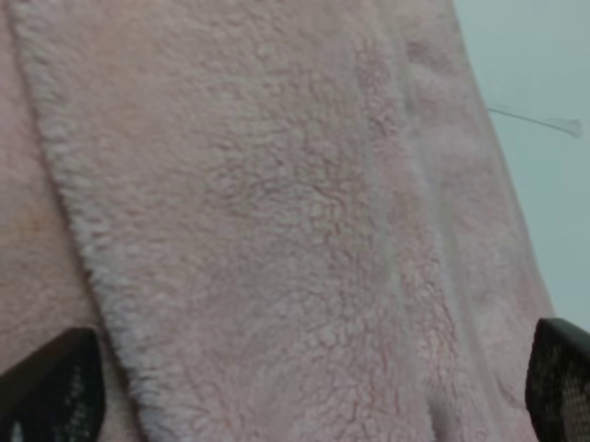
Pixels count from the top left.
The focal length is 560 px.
> Distance of the surface at (41, 171) from the lens, in inches? No need to be exact. Write numbers in words.
Four inches
> If I'm looking through this camera, how far away is the surface at (466, 133), in inches? No need to be exact. Write numbers in words.
Seven inches
> The surface at (491, 103) — depth, in inches? No need to be exact. Write numbers in words.
Seven inches
> depth from camera for the surface at (166, 167)
Give it in inches. No need to be exact. Write numbers in words.
Four inches
> The surface at (382, 275) — depth, in inches? No need to be exact. Write numbers in words.
Five inches
> Estimate the camera's range to the surface at (78, 270). Give it in inches. No need to be exact. Write numbers in words.
Four inches
> Looking at this photo, what's the depth of the surface at (42, 254), in inches? No need to be exact. Write numbers in words.
Four inches
> Estimate the real-world distance between the surface at (166, 167) and the surface at (78, 270). Give it in inches. No need to be exact. Write numbers in words.
One inch
